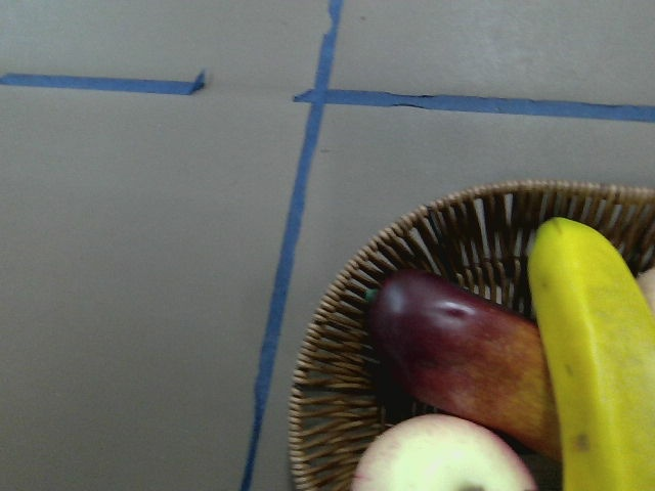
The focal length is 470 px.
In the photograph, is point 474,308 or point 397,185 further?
point 397,185

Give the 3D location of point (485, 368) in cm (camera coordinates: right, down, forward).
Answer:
(6.9, 5.5, 20.7)

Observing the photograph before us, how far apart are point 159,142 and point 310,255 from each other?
0.138 metres

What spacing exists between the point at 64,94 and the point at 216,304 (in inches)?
8.09

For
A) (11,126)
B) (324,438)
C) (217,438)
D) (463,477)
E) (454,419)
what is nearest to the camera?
(463,477)

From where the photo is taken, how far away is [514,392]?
20.4 centimetres

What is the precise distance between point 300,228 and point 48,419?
0.689ft

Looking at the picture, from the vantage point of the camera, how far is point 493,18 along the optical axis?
30.0cm

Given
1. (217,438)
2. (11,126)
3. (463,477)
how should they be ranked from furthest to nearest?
(11,126), (217,438), (463,477)

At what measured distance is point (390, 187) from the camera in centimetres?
29.3

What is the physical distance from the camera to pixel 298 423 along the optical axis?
9.26 inches

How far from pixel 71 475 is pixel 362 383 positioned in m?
0.202

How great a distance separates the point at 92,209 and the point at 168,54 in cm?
12.4

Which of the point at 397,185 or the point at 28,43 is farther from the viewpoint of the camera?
the point at 28,43

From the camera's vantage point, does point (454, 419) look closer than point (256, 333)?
Yes

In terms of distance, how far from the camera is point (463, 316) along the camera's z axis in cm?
21.3

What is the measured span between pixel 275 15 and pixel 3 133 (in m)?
0.228

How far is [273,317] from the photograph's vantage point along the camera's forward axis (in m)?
0.293

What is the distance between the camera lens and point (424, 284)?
0.743 ft

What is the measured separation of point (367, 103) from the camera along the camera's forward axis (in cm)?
30.6

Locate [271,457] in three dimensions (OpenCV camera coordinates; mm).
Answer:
(-33, 126, 278)

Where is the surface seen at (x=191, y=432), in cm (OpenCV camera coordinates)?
(-8.4, 11.6, 29.1)

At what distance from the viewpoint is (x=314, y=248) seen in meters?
0.296
